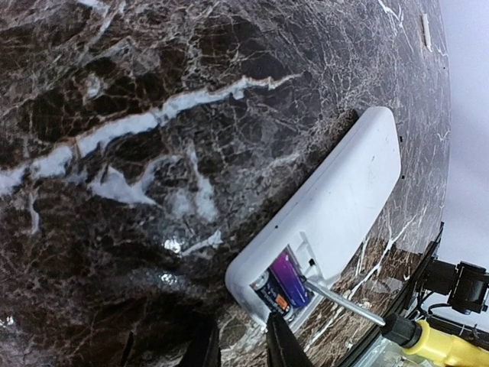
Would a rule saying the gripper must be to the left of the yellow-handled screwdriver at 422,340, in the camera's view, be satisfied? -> yes
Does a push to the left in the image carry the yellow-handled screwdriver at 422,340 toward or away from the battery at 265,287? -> toward
